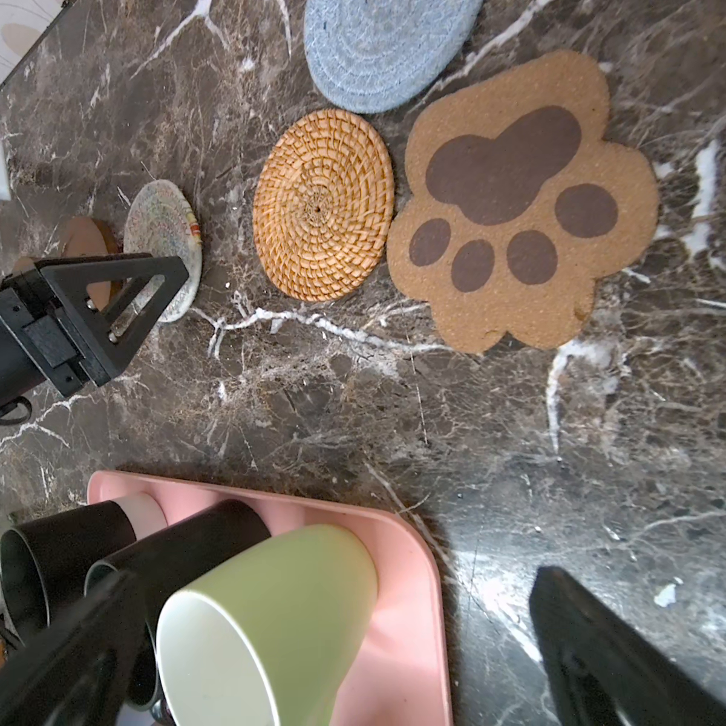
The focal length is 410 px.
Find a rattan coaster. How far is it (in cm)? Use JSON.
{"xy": [323, 202], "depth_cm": 24.7}
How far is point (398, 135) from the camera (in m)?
0.224
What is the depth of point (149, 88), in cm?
34.0
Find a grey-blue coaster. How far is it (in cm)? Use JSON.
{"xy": [380, 46], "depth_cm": 21.9}
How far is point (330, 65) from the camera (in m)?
0.236
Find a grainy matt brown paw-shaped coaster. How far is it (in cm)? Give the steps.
Location: (529, 213)
Opposite edges: (454, 94), (578, 331)
Size in the image = sqrt((578 - 454)**2 + (331 - 94)**2) = 267 px
Physical size ~ 12.2 cm
Distance = focal length * physical size / size in the image = 410 * 12.2 / 267 = 18.7 cm
